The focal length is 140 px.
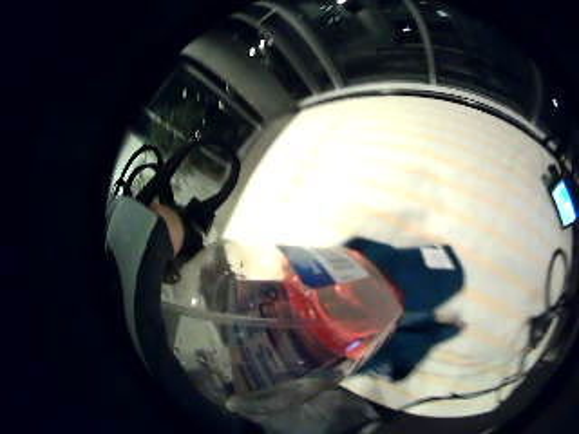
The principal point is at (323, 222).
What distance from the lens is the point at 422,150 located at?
0.25 m
